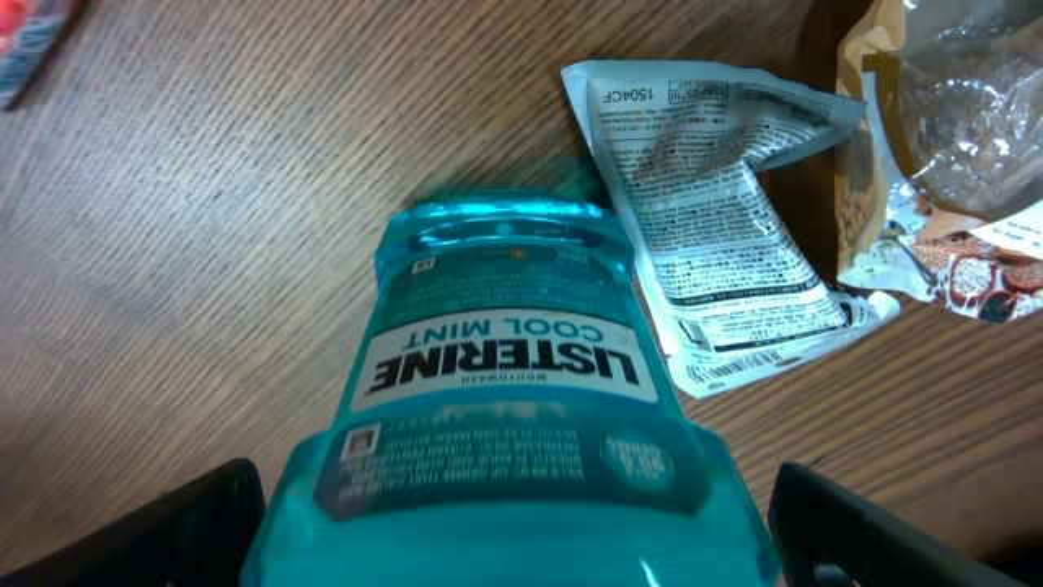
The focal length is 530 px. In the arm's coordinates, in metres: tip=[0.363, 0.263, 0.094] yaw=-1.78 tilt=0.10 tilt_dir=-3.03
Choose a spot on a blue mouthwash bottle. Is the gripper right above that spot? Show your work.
Blue mouthwash bottle: at (512, 467)
Where the gripper would land: (508, 242)
Offset right in the image ≈ -0.001 m
Offset up in the image ≈ 0.018 m (as if seen from straight overhead; perspective puts the point's pixel below the landing spot)
Image right, in the arm's axes = (cos(yaw), sin(yaw)) = (cos(-1.78), sin(-1.78)) = (-0.208, -0.978)
Image up, in the arm's axes = (-sin(yaw), cos(yaw)) = (0.978, -0.208)
Move = offset right × image right + offset up × image up = -0.001 × (-0.208, -0.978) + 0.018 × (0.978, -0.208) = (0.018, -0.003) m
Target = tip + move = (0.363, 0.263) + (0.018, -0.003) = (0.381, 0.260) m
Length of the move = √(0.018² + (-0.003)²) = 0.018 m
Lined up (within 0.02 m)? 0.018 < 0.02, so yes
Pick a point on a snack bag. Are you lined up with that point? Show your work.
Snack bag: at (690, 123)
Where the gripper would land: (508, 242)
Offset right in the image ≈ 0.049 m
Offset up in the image ≈ 0.046 m
Image right, in the arm's axes = (cos(yaw), sin(yaw)) = (cos(-1.78), sin(-1.78)) = (-0.208, -0.978)
Image up, in the arm's axes = (-sin(yaw), cos(yaw)) = (0.978, -0.208)
Move = offset right × image right + offset up × image up = 0.049 × (-0.208, -0.978) + 0.046 × (0.978, -0.208) = (0.035, -0.057) m
Target = tip + move = (0.363, 0.263) + (0.035, -0.057) = (0.398, 0.206) m
Length of the move = √(0.035² + (-0.057)²) = 0.067 m
Lined up (within 0.02 m)? 0.067 ≥ 0.02, so no
